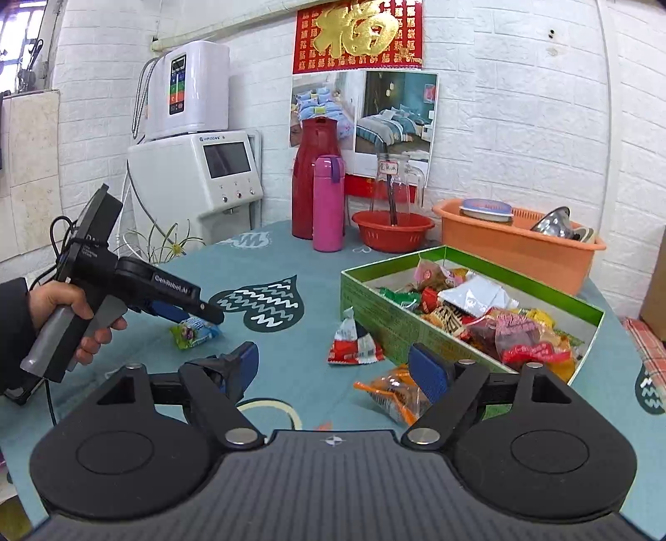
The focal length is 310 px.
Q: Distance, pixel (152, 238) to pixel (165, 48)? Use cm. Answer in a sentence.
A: It's about 72.9 cm.
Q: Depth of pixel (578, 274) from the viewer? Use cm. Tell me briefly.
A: Somewhere near 38.6 cm.
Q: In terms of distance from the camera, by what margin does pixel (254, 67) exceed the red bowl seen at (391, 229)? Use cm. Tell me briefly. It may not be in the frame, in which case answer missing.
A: Around 18.3 cm, I think.
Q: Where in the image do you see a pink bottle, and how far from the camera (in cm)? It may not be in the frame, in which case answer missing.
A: (328, 204), 59.6 cm
